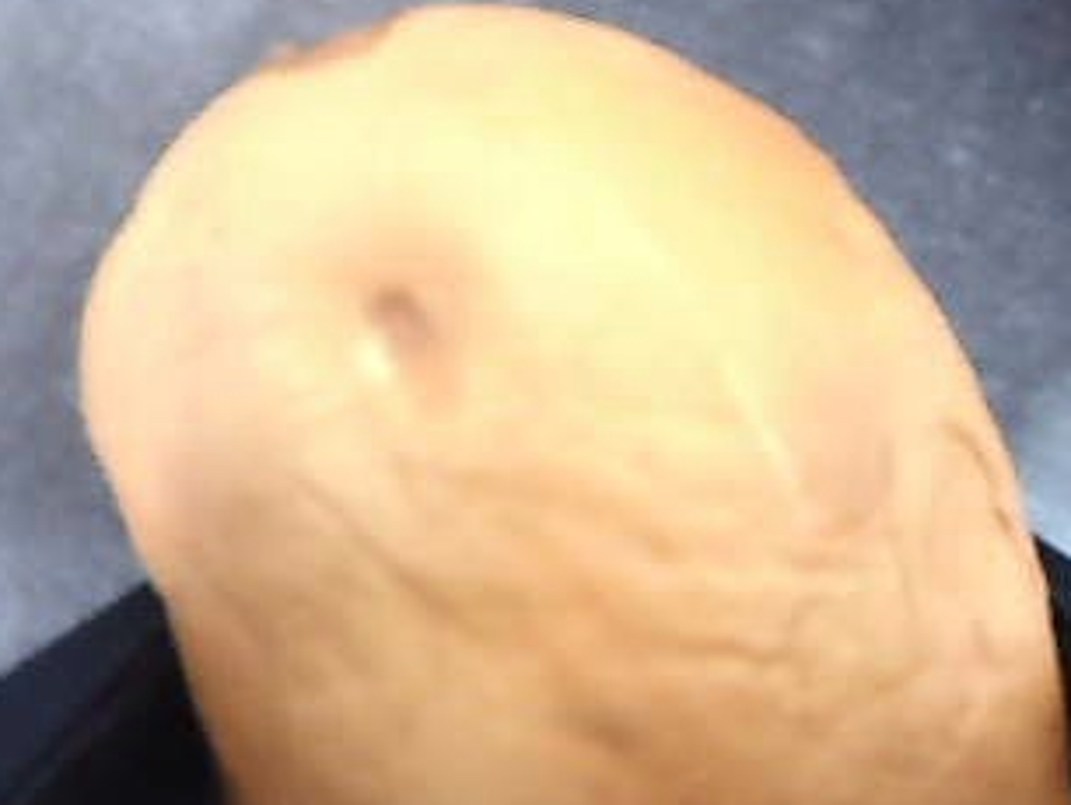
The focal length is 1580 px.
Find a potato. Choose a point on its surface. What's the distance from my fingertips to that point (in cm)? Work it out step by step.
Where the fingertips would meet: at (620, 578), depth: about 13.3 cm
Potato: at (600, 568), depth: about 8.4 cm
Ahead = object depth - fingertip depth = 8.4 - 13.3 = -4.9 cm
Right of the fingertips: about -0.1 cm
Down from the fingertips: about -1.0 cm
Total distance = sqrt(ahead^2 + right^2 + down^2) = sqrt((-4.9)^2 + (-0.1)^2 + (-1.0)^2) = 5.0 cm
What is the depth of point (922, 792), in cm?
9.1
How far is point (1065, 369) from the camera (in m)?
0.17
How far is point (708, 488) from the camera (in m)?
0.09
